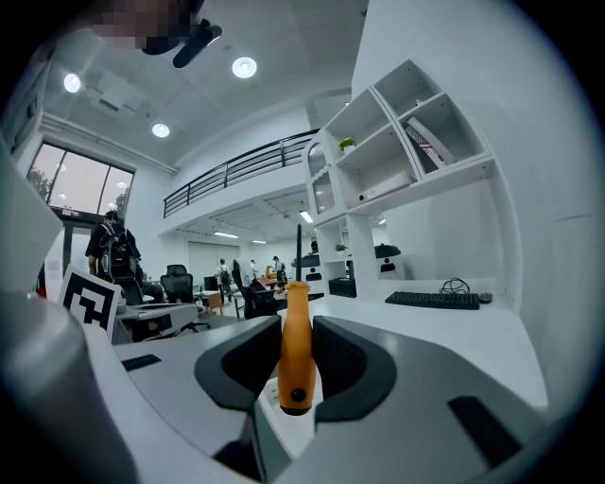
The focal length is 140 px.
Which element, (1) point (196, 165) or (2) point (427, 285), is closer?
(2) point (427, 285)

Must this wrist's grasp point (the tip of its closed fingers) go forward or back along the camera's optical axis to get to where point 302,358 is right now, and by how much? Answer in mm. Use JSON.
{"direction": "back", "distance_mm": 21}

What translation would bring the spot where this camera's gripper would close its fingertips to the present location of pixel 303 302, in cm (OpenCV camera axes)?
(0.9, -0.8, 0.1)

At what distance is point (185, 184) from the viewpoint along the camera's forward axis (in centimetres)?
346.6

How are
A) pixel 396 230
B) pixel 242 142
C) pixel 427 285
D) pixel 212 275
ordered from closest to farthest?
pixel 427 285, pixel 396 230, pixel 242 142, pixel 212 275

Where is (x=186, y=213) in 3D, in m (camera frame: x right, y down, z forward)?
(-3.087, -0.845, 3.176)

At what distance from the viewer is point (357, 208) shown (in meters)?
0.709

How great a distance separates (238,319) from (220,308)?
0.913m

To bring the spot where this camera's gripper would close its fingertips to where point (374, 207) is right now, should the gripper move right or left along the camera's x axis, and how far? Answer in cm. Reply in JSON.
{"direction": "right", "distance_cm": 40.2}

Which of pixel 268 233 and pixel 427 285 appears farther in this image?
pixel 268 233

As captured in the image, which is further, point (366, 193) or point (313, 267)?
point (313, 267)

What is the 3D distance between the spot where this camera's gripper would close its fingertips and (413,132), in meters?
0.791

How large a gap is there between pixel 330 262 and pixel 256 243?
15.881 feet

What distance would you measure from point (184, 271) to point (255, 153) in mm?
2928

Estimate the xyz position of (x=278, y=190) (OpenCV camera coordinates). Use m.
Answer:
(-0.444, -1.044, 2.627)

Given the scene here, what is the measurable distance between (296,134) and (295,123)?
63.9 cm

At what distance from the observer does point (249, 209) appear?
3.618m

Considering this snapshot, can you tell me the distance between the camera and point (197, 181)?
3355 mm

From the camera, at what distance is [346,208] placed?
0.776m

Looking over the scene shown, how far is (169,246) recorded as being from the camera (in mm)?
3720

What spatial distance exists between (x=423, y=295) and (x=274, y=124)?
4520 millimetres

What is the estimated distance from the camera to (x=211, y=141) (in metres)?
3.412

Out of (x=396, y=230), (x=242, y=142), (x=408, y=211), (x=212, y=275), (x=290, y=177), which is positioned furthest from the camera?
(x=212, y=275)

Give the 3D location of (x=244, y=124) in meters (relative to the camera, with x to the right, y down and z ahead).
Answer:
(-1.653, -3.492, 3.233)

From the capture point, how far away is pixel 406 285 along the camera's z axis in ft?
2.226

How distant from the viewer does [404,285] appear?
693 mm

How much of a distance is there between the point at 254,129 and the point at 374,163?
405.4cm
